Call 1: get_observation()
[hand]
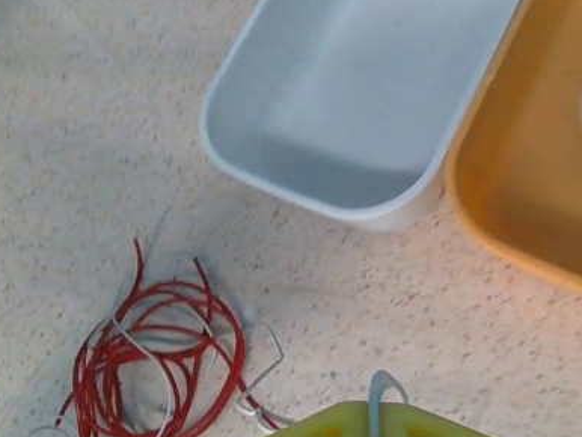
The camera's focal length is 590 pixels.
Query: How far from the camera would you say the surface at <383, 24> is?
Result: about 0.432 m
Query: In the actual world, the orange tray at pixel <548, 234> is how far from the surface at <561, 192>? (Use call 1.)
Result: about 0.028 m
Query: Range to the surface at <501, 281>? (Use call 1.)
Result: about 0.340 m
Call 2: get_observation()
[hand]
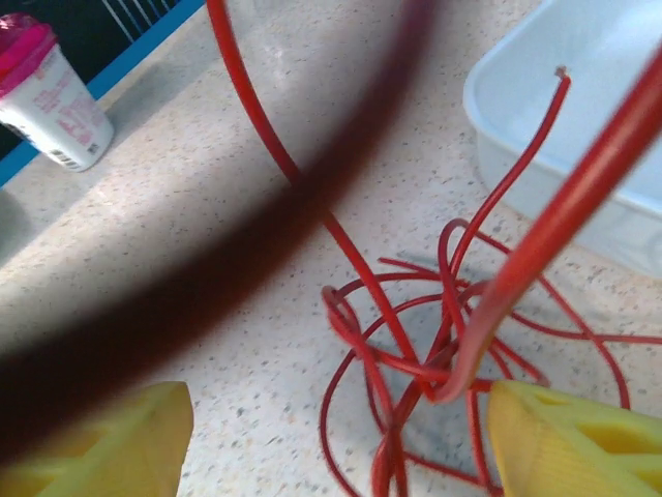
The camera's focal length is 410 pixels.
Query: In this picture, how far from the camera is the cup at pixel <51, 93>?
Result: about 0.331 m
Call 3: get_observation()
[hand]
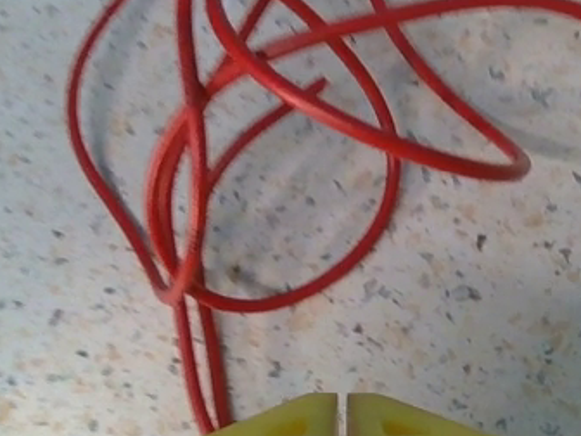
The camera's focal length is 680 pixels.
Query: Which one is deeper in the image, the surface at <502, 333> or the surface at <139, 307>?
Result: the surface at <139, 307>
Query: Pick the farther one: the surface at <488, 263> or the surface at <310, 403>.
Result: the surface at <488, 263>
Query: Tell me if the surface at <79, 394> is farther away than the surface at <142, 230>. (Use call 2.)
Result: no
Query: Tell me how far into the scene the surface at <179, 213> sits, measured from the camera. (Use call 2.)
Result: about 0.318 m
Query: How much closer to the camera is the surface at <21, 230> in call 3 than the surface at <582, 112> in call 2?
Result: 0.080 m
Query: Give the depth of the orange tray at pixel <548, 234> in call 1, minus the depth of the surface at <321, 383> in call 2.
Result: 0.120 m
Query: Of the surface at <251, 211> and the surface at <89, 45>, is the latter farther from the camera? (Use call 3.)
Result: yes
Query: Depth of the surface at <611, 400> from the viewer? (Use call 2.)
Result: about 0.176 m
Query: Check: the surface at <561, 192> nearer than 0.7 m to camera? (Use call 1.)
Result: yes
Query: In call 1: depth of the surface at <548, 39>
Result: about 0.361 m
